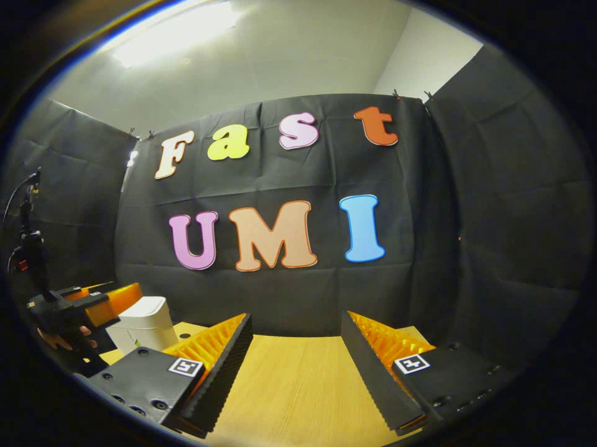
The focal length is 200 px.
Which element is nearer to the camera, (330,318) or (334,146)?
(330,318)

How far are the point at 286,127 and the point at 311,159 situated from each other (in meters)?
0.275

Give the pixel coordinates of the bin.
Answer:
[143, 323]

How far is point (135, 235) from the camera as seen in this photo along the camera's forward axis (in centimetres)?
99.6

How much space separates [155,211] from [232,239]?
57.5 cm

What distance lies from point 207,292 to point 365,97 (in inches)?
58.54

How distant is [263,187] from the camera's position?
0.917m

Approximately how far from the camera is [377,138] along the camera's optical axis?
2.884 feet

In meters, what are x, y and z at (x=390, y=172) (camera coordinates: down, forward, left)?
(-0.271, 0.837, -0.412)

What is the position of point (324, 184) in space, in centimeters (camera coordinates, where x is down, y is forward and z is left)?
(-19.7, 87.6, -11.3)

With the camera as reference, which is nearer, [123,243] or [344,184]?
[344,184]

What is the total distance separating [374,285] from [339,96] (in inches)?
45.58

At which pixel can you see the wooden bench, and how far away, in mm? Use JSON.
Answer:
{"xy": [298, 385], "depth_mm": 436}

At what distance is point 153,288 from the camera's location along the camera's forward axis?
3.003 ft

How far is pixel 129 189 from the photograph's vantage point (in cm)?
109.3

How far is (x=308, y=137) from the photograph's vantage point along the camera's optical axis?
0.939 m

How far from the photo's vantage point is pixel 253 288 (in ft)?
2.763

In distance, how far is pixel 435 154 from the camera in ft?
2.615
